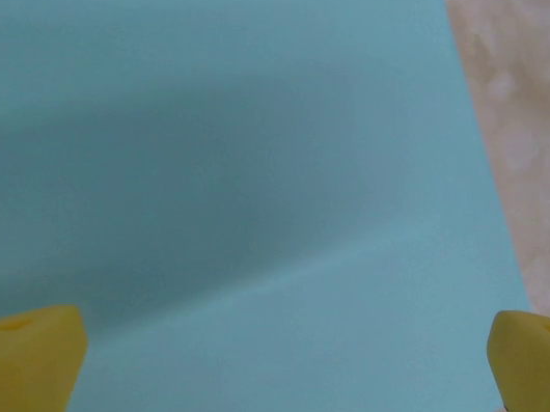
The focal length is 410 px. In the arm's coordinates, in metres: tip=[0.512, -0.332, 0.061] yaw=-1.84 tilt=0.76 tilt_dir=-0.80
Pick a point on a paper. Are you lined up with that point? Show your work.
Paper: pixel (224, 159)
Spot straight below the gripper: (234, 308)
Error right in the image ≈ -0.005 m
Error up in the image ≈ 0.047 m
Image right, in the arm's axes = (cos(yaw), sin(yaw)) = (cos(-1.84), sin(-1.84)) = (-0.266, -0.964)
Image up, in the arm's axes = (-sin(yaw), cos(yaw)) = (0.964, -0.266)
Move = error right × image right + error up × image up = -0.005 × (-0.266, -0.964) + 0.047 × (0.964, -0.266) = (0.047, -0.008) m
Target = tip + move = (0.512, -0.332) + (0.047, -0.008) = (0.559, -0.340) m
Distance to move = √(0.047² + (-0.008)²) = 0.048 m
Lined up (within 0.02 m)? 0.048 ≥ 0.02, so no
